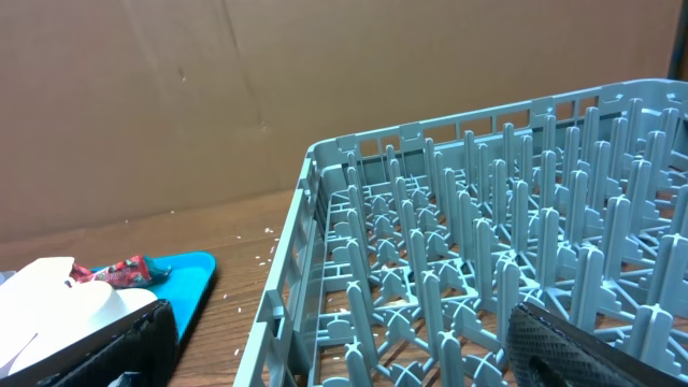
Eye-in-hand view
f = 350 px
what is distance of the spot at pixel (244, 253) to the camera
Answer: 48.3 centimetres
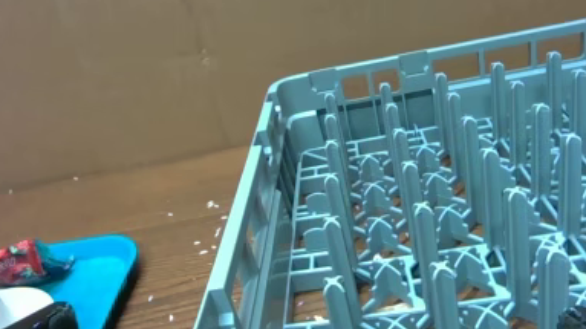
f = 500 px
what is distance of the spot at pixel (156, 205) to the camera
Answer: 55.9 centimetres
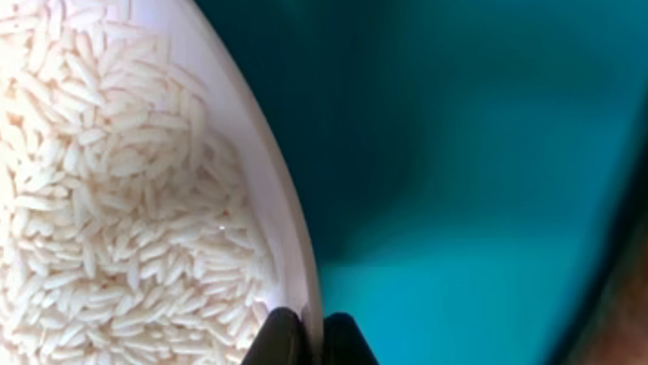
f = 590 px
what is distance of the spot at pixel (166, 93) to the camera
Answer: 9.3 centimetres
